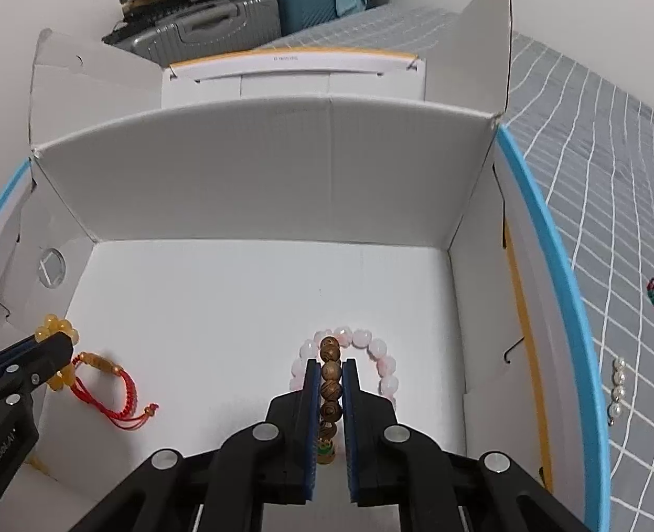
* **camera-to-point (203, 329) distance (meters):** 0.21
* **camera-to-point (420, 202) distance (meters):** 0.21
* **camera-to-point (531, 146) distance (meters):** 0.39
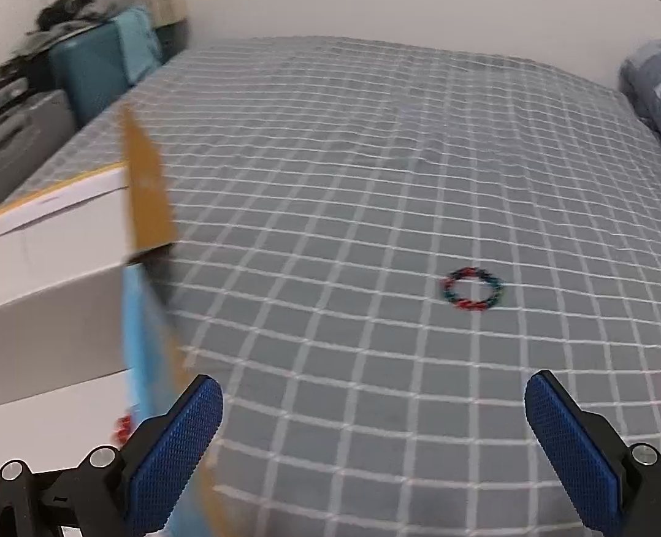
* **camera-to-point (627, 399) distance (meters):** 0.26
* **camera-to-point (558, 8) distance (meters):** 0.74
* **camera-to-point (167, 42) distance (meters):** 1.04
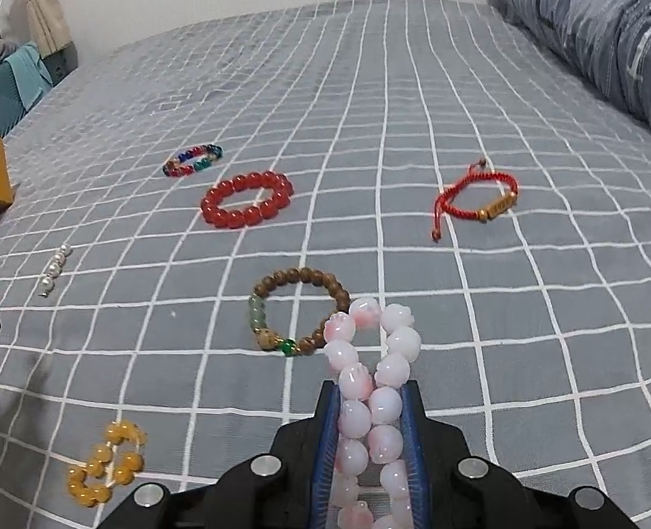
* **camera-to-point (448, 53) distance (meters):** 0.66
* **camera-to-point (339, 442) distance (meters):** 0.10
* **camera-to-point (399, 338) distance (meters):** 0.12
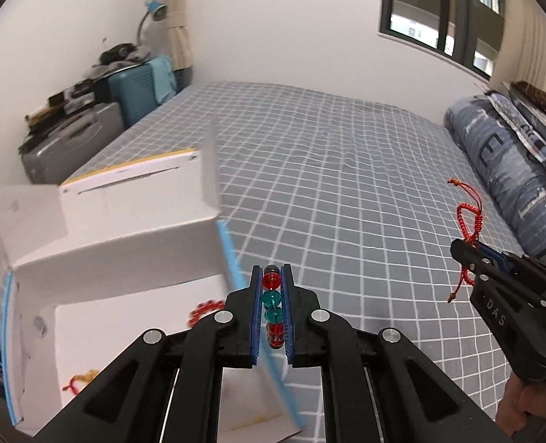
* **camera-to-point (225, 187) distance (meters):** 0.51
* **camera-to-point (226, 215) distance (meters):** 0.44
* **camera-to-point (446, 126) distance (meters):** 0.90
